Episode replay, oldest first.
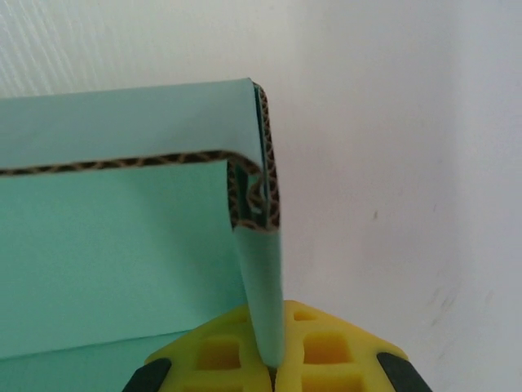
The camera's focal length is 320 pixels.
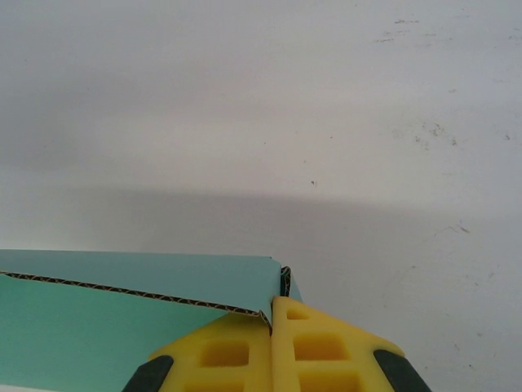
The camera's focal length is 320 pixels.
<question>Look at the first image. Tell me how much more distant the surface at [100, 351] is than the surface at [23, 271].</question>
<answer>21mm</answer>
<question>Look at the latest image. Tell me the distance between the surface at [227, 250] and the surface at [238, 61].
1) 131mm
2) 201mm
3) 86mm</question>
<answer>2)</answer>
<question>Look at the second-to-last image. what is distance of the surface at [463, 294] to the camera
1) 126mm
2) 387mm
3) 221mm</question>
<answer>3)</answer>
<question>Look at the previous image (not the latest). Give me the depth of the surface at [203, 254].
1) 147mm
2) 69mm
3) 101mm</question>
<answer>1)</answer>
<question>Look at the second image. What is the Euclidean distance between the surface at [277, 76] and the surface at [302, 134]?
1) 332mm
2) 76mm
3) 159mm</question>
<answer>2)</answer>
